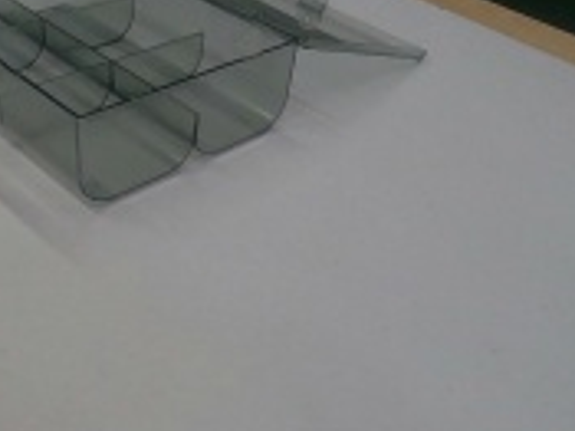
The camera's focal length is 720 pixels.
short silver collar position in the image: short silver collar not found
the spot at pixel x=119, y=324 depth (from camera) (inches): 9.5
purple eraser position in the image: purple eraser not found
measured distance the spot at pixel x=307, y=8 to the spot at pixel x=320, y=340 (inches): 11.5
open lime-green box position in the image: no open lime-green box in view
